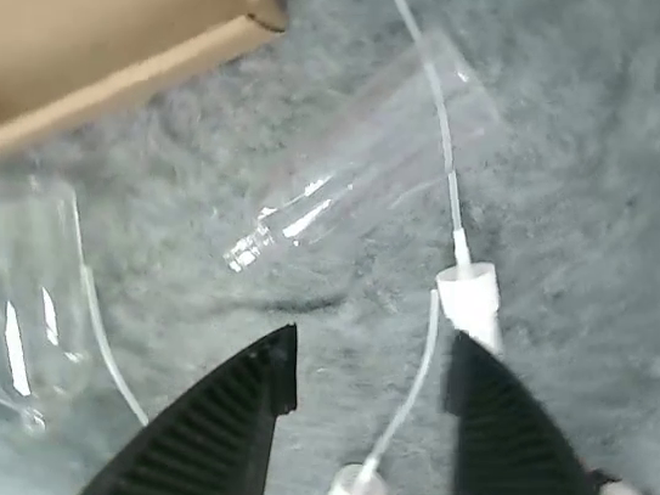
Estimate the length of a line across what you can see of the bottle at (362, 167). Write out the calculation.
True size ≈ 12.7 cm
Endpoints: (241, 271), (474, 74)
Size in the image = √((474 - 241)² + (271 - 74)²) = 305 px
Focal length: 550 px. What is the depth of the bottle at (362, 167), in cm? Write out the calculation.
Depth = focal length · true size / size in the image = 550 · 12.7 / 305 = 22.9 cm
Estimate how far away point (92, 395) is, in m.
0.27
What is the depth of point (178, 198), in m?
0.24
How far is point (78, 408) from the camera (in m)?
0.27
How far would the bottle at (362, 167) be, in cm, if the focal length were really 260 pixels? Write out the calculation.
Depth = focal length · true size / size in the image = 260 · 12.7 / 305 = 10.8 cm
